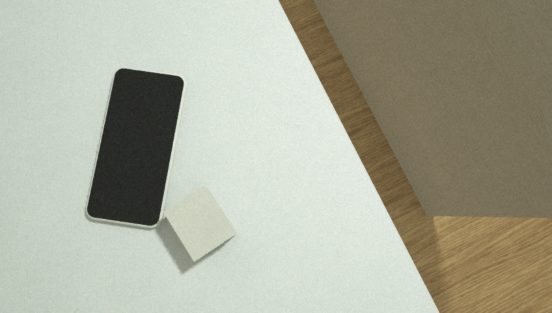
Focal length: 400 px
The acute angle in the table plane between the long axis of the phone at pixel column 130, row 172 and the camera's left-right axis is 82 deg.
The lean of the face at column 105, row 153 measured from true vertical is 90 deg.
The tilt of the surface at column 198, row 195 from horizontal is 0 deg.
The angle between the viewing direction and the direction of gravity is 8 deg.
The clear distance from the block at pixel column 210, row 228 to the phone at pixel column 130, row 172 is 0.3 inches.
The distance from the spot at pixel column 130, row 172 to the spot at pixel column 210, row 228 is 4.0 inches.
